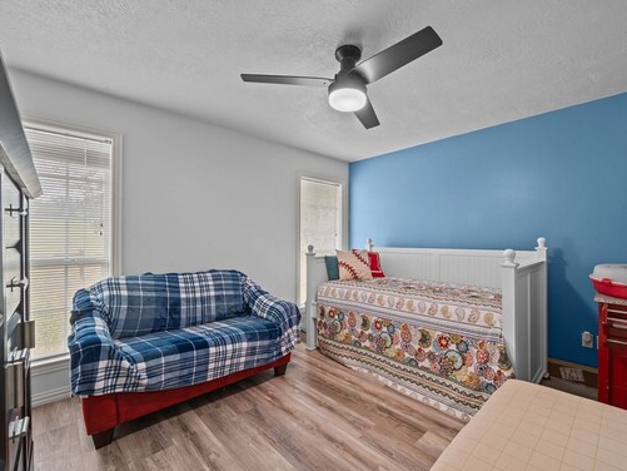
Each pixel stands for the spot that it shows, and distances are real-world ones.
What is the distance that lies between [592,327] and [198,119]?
13.5 feet

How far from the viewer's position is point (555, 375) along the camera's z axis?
8.13ft

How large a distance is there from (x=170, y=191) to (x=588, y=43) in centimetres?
340

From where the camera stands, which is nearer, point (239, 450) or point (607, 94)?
point (239, 450)

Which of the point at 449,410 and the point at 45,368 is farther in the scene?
the point at 45,368

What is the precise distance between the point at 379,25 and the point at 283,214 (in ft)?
8.16

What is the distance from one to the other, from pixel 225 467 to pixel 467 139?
3.55 m

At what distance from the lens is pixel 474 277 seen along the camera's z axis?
10.0 feet

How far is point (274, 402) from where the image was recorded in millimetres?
2269

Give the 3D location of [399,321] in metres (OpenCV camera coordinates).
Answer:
(0.75, 0.73, 2.50)

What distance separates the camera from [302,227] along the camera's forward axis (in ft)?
13.6

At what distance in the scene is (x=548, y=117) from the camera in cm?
263

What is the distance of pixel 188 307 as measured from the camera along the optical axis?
9.07 ft

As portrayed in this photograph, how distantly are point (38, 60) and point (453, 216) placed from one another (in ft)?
12.3

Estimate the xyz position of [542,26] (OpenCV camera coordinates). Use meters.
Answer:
(1.31, -1.18, 1.62)

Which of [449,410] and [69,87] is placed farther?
[69,87]

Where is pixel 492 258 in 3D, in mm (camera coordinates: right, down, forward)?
(1847, 238, 2927)

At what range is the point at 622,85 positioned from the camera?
2.12 m

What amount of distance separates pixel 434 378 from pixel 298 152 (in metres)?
3.06

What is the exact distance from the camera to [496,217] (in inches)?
119

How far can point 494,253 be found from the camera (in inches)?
114
